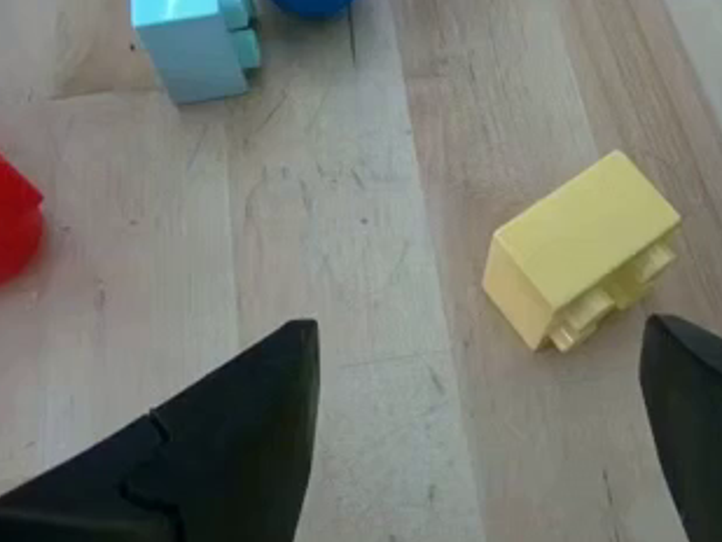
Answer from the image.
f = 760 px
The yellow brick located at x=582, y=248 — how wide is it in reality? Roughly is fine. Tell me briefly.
Somewhere near 3 centimeters.
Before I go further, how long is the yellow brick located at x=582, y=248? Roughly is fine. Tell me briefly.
It's about 4 centimeters long.
